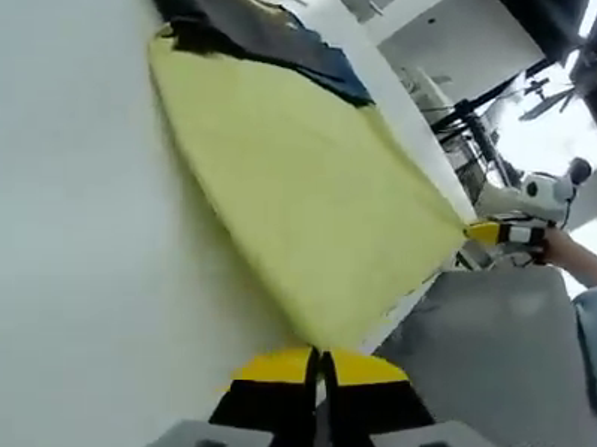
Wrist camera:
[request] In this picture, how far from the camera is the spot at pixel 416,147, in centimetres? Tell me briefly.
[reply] In this image, the depth of the spot at pixel 416,147 is roughly 60.2 cm.
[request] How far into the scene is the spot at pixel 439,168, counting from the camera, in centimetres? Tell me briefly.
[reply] From where the picture was taken, the spot at pixel 439,168 is about 67.8 cm away.
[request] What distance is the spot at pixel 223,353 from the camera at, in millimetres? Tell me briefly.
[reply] The z-distance from the camera to the spot at pixel 223,353 is 139 mm.
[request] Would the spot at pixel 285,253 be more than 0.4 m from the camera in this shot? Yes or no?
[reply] No.
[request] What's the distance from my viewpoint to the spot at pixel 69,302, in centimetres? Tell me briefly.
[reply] The camera is separated from the spot at pixel 69,302 by 9.8 cm.
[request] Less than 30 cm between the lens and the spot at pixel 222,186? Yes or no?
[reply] Yes.
